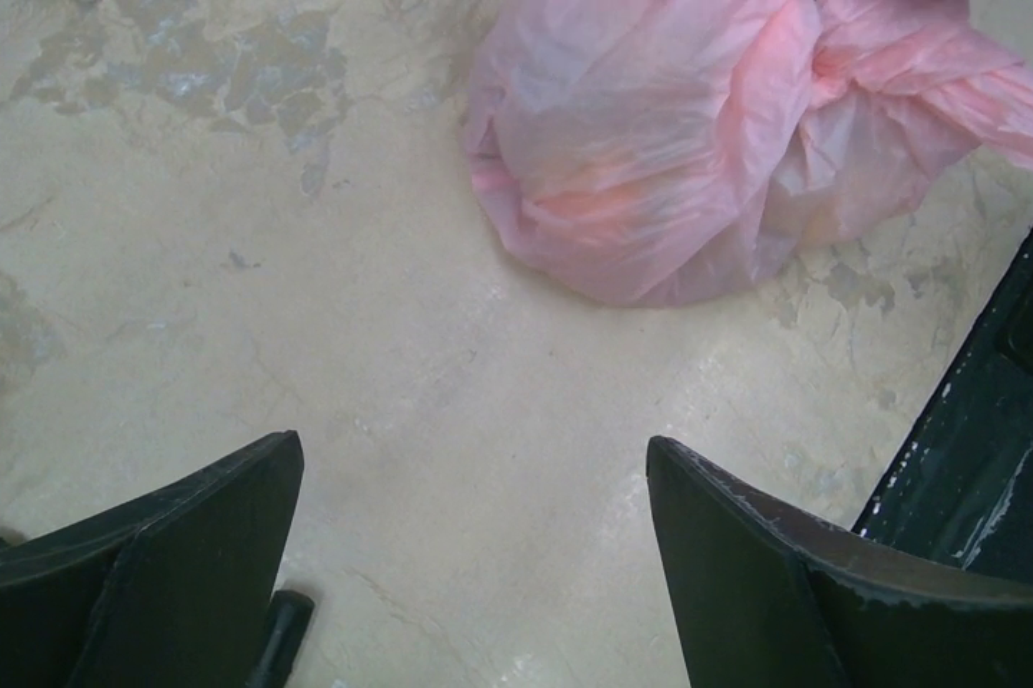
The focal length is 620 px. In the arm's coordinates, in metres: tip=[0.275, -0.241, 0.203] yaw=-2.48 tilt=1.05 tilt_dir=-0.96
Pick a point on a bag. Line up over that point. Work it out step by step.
Bag: pixel (662, 158)
Where the gripper would land: (450, 464)
Error right in the image ≈ 0.089 m
Error up in the image ≈ 0.134 m
Image right, in the arm's axes = (cos(yaw), sin(yaw)) = (cos(-2.48), sin(-2.48)) = (-0.789, -0.614)
Image up, in the arm's axes = (-sin(yaw), cos(yaw)) = (0.614, -0.789)
Move = error right × image right + error up × image up = 0.089 × (-0.789, -0.614) + 0.134 × (0.614, -0.789) = (0.012, -0.160) m
Goal = tip + move = (0.275, -0.241) + (0.012, -0.160) = (0.287, -0.401) m
Length of the move = √(0.012² + (-0.160)²) = 0.160 m
Lined up before the move (within 0.02 m)? 0.160 ≥ 0.02, so no
